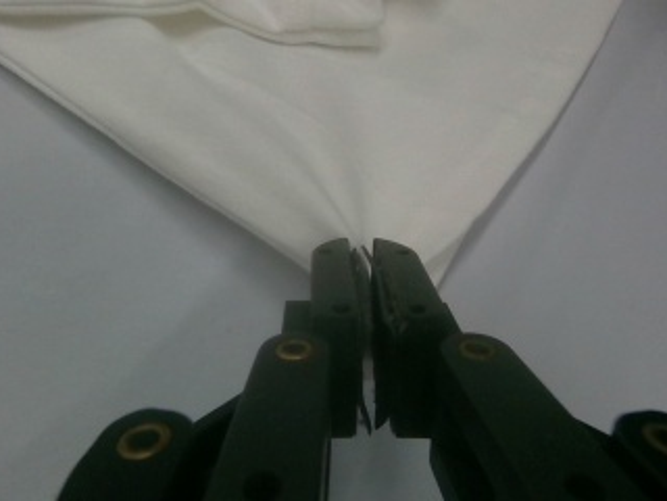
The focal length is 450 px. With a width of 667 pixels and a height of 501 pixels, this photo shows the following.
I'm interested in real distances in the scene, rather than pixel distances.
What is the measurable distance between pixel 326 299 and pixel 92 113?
9.6 centimetres

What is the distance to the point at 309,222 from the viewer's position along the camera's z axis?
0.12m

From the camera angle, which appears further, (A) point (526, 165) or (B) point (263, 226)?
(A) point (526, 165)

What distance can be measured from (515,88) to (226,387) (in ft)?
0.54

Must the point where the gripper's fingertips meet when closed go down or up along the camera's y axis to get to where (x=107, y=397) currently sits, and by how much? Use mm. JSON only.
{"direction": "down", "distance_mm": 27}

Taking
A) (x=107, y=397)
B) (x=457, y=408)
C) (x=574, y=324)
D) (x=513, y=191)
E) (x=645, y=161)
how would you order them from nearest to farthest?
(x=457, y=408) → (x=107, y=397) → (x=574, y=324) → (x=513, y=191) → (x=645, y=161)

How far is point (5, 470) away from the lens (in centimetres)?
9.2

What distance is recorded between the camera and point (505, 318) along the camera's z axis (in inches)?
5.30

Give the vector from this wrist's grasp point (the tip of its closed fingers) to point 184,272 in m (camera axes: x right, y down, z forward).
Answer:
(-0.046, -0.002, 0.008)

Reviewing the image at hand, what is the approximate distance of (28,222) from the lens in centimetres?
12.0

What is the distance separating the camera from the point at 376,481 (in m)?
0.11

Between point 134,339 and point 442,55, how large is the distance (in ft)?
0.53

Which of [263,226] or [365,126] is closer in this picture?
[263,226]

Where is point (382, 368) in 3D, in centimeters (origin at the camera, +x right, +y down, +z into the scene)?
(0.9, 2.1, 8.3)

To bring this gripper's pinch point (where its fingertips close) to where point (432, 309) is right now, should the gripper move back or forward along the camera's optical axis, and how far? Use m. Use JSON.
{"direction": "back", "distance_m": 0.034}

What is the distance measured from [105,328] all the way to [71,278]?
0.02 m

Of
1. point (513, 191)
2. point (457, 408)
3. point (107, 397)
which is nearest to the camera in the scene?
point (457, 408)

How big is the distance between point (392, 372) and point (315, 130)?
93 mm

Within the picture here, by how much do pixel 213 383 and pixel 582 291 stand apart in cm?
11.6

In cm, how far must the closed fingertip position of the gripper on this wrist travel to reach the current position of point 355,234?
1.4

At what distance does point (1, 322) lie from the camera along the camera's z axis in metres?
0.11

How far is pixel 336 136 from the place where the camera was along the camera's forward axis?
0.15 m

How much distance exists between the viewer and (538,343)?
0.434 ft

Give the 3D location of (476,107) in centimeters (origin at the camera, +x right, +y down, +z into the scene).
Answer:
(5.6, -5.6, 17.9)

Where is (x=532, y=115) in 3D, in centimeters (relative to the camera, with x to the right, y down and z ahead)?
(7.9, -5.4, 18.3)

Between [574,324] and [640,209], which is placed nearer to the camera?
[574,324]

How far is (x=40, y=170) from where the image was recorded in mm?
128
